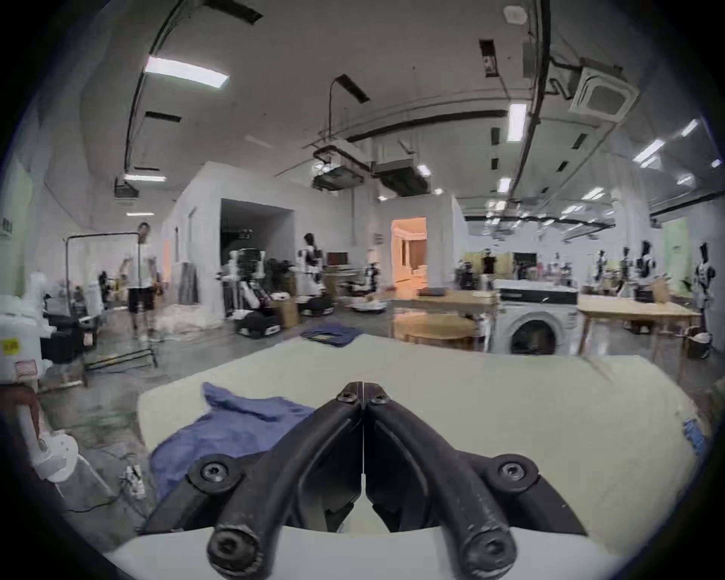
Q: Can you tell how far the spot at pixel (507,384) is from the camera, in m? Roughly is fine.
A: 0.60 m.
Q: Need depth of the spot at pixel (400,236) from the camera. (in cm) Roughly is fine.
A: That's 696 cm.
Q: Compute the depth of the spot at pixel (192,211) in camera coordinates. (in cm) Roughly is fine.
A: Roughly 331 cm from the viewpoint.
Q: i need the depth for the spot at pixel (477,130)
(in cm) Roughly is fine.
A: Depth: 468 cm.
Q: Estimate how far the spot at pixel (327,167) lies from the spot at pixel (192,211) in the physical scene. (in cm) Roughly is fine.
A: Close to 356 cm.
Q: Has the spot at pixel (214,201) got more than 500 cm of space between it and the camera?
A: Nope
